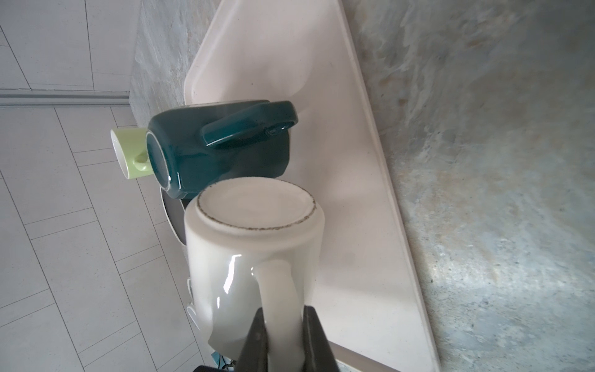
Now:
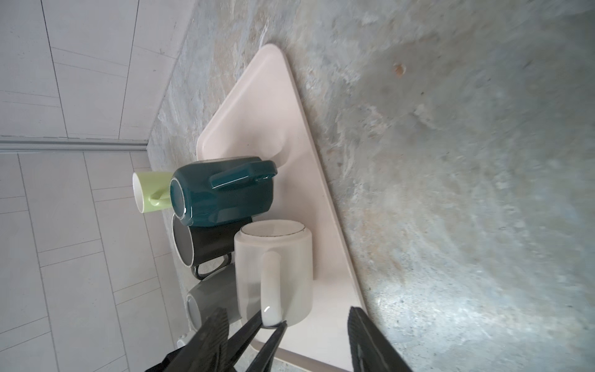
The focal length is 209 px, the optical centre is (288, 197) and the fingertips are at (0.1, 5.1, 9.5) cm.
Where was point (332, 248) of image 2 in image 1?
[378, 225]
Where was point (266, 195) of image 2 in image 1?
[280, 155]
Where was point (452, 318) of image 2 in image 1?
[580, 336]
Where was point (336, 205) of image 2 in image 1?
[390, 165]
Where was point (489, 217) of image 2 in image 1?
out of view
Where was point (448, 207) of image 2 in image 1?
out of view
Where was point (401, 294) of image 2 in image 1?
[486, 294]
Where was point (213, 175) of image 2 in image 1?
[205, 126]
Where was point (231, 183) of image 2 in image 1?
[233, 136]
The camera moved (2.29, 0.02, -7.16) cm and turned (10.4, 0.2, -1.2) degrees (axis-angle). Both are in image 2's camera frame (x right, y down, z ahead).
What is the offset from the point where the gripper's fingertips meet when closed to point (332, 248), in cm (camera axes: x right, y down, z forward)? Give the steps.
In image 1: (378, 225)
Lens distortion: small
Without the rotation = (378, 225) rotated by (-10.4, -0.2, 1.2) degrees = (380, 267)
Disparity in x = 380 - 332 = 48 px
Pixels from centre = 380 - 288 = 92 px
Depth = (focal length * move right - pixels from centre * move ahead) / disparity = (209 * 2.29 - 92 * (-7.16)) / 48 = (478.61 - (-658.72)) / 48 = 1137.33 / 48 = 23.7 cm
Right of the camera ~ 5.1 cm
Down from the camera ~ 5.4 cm
From the fingertips = (right, down, depth) - fingertips = (5.1, 5.4, 23.7) - (0.1, 5.1, 9.5) = (5.0, 0.3, 14.2) cm
Between the fingers? no
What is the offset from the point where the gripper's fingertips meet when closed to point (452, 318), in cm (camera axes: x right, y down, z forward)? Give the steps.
In image 1: (580, 336)
Lens distortion: small
Without the rotation = (580, 336) rotated by (-10.4, -0.2, 1.2) degrees = (621, 406)
Disparity in x = 621 - 452 = 169 px
Pixels from centre = 621 - 288 = 333 px
Depth = (focal length * move right - pixels from centre * move ahead) / disparity = (209 * 2.29 - 333 * (-7.16)) / 169 = (478.61 - (-2384.28)) / 169 = 2862.89 / 169 = 16.9 cm
Right of the camera ~ 13.4 cm
Down from the camera ~ 9.1 cm
From the fingertips = (right, down, depth) - fingertips = (13.4, 9.1, 16.9) - (0.1, 5.1, 9.5) = (13.3, 4.0, 7.4) cm
Between the fingers? no
